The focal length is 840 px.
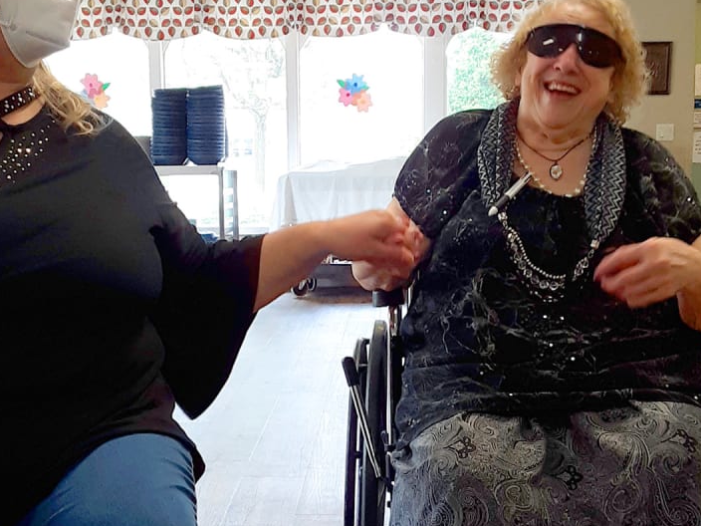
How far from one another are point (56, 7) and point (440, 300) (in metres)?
0.78

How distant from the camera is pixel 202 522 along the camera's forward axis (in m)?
2.12

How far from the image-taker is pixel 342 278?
5553 mm

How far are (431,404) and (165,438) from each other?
49 cm

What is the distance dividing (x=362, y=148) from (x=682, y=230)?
4.92 m

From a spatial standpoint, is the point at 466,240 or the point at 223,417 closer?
the point at 466,240

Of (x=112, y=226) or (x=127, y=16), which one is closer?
(x=112, y=226)

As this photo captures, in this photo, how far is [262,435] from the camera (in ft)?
9.10

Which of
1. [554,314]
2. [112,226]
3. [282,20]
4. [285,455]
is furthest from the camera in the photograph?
[282,20]

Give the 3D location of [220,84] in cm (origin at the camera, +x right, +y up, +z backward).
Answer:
(-95, 131, -612)

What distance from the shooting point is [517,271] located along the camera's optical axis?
1459 mm

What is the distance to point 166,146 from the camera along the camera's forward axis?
5335 millimetres

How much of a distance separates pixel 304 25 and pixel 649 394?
17.0 feet

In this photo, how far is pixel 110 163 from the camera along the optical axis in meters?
1.13

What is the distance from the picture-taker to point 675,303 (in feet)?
4.73

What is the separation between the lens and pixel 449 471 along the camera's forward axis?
4.02ft

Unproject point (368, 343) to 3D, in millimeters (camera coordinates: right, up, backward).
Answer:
(37, -166, -1741)

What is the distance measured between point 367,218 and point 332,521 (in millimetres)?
1123

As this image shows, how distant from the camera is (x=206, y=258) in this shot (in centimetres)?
123

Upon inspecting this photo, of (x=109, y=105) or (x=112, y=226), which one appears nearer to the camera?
(x=112, y=226)

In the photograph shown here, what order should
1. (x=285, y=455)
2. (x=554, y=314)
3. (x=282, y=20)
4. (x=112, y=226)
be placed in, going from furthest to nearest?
(x=282, y=20), (x=285, y=455), (x=554, y=314), (x=112, y=226)

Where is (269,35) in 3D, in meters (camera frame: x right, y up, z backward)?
(-0.59, 1.66, -6.11)

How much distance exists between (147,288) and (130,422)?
6.9 inches
